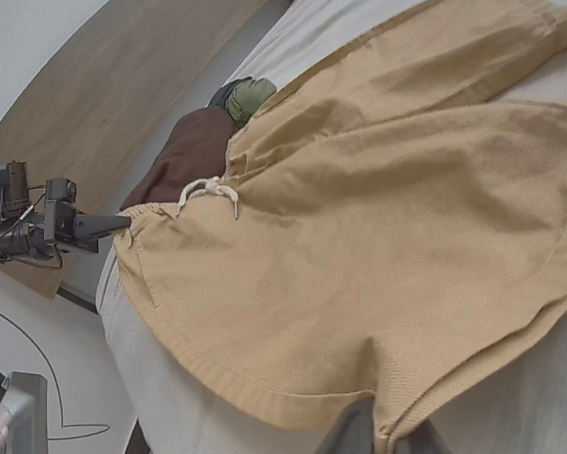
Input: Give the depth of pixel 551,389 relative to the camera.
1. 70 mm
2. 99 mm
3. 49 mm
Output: 2
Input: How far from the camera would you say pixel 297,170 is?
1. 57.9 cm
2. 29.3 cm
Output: 2
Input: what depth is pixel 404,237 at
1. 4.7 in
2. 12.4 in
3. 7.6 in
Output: 3
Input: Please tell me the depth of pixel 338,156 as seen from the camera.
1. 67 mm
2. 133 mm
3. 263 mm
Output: 3
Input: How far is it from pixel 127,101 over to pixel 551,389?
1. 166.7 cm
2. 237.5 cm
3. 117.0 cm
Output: 3
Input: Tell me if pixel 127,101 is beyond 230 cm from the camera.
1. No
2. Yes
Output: 1
